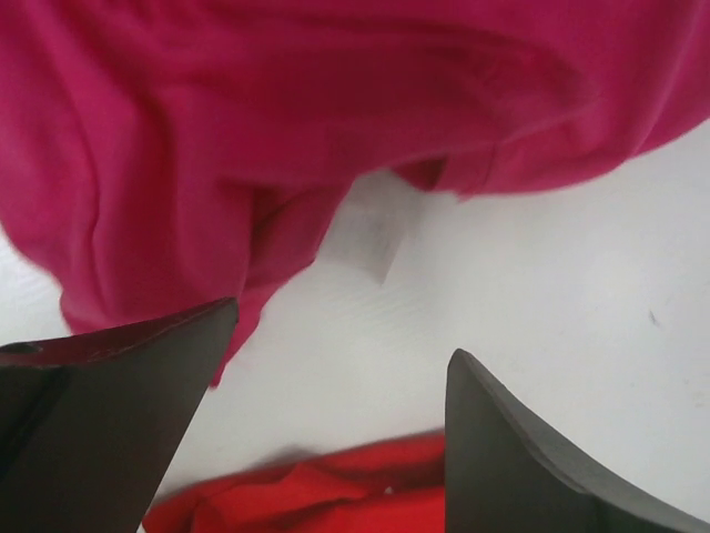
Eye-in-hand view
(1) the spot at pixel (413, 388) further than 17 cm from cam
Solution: yep
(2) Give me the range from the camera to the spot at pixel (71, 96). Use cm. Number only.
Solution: 14.6
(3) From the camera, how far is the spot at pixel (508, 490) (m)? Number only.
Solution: 0.088
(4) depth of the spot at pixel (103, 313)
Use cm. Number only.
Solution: 17.5
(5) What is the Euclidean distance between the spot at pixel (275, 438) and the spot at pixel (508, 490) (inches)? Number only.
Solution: 7.9
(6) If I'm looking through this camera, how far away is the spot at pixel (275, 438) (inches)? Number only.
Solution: 10.4
